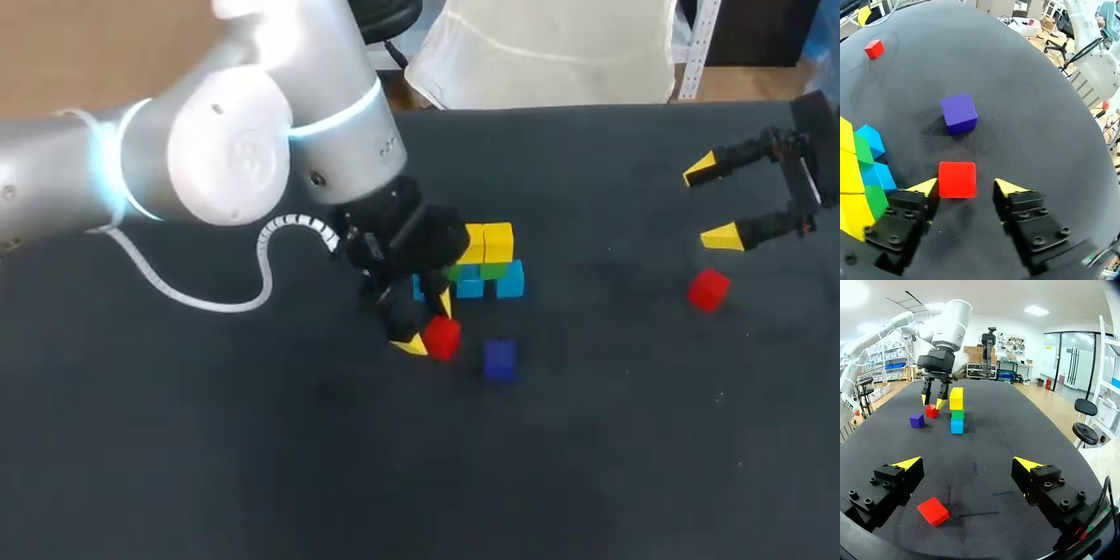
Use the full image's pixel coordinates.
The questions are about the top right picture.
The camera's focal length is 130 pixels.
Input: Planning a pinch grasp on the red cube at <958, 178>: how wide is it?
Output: 3 cm
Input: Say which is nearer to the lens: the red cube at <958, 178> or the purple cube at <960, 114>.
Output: The red cube
